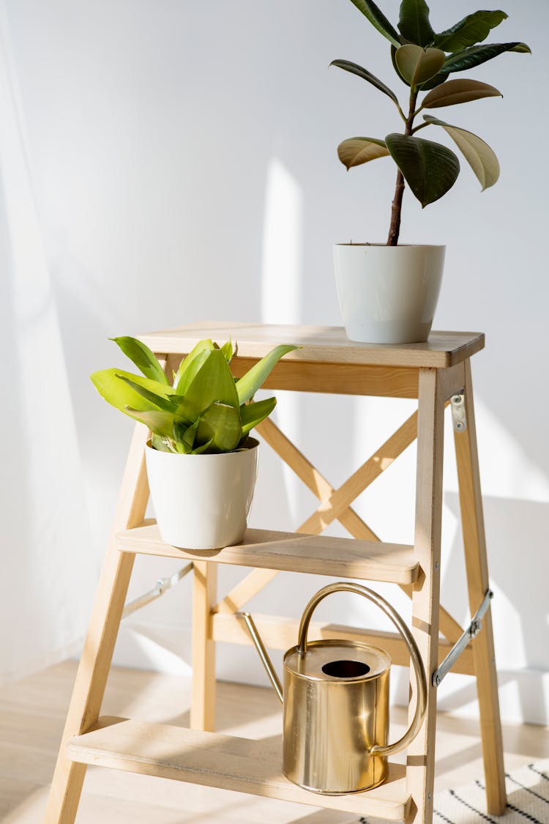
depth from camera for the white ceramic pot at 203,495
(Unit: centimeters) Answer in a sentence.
I'd estimate 161cm.
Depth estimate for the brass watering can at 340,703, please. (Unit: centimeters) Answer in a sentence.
I'd estimate 159cm.
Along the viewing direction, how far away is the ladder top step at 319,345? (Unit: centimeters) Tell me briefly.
Somewhere near 168cm.
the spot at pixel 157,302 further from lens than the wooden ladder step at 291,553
Yes
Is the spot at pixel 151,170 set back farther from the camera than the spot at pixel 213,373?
Yes
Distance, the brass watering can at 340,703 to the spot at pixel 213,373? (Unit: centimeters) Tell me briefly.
Roughly 39cm in a straight line.
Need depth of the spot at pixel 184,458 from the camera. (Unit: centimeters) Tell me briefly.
Maybe 159cm.
